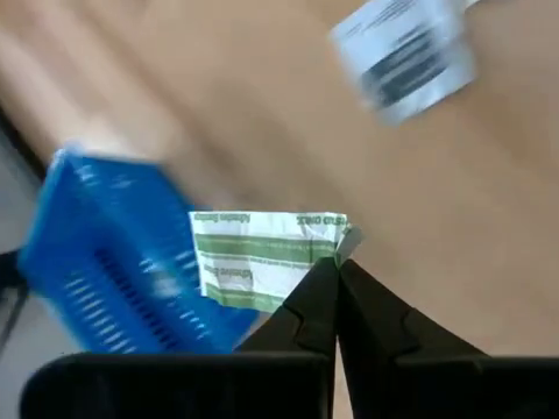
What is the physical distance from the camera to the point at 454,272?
0.176m

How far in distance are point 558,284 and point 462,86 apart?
0.095 meters

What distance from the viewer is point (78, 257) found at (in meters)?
0.293

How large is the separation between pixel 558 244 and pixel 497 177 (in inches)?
1.48

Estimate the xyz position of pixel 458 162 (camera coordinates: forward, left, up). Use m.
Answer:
(0.165, -0.081, 0.021)

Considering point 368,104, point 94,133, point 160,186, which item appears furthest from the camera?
point 94,133

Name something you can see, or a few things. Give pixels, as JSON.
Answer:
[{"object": "narrow green-and-white paper packet", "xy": [266, 258]}]

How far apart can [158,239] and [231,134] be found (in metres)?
0.075

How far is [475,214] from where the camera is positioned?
165 millimetres

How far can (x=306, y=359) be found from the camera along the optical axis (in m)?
0.034

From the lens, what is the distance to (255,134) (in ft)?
0.731

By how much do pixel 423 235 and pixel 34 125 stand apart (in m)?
0.345

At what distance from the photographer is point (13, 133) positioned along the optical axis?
0.353 metres

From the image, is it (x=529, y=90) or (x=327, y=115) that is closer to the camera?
(x=529, y=90)

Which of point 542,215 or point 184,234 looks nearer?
point 542,215

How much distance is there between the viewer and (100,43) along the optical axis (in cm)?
28.0

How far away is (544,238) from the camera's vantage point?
0.498 feet

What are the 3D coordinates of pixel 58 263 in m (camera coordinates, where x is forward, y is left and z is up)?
(0.285, 0.159, -0.039)
